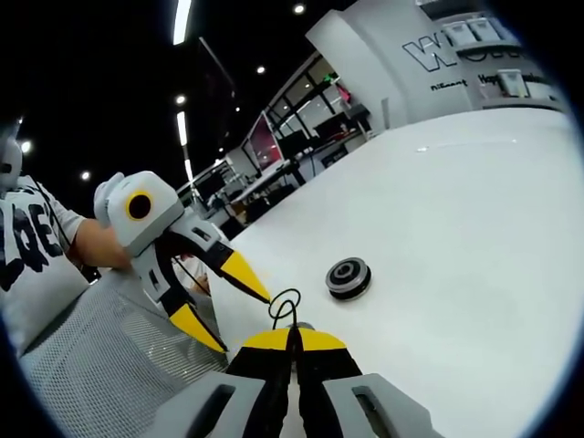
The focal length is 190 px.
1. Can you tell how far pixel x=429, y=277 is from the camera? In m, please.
I'd estimate 0.129 meters.
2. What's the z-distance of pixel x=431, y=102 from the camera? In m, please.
1.313 meters.
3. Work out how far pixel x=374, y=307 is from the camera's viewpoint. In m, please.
Looks like 0.141 meters.
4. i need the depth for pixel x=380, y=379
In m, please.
Pixel x=380, y=379 sits about 0.048 meters away.
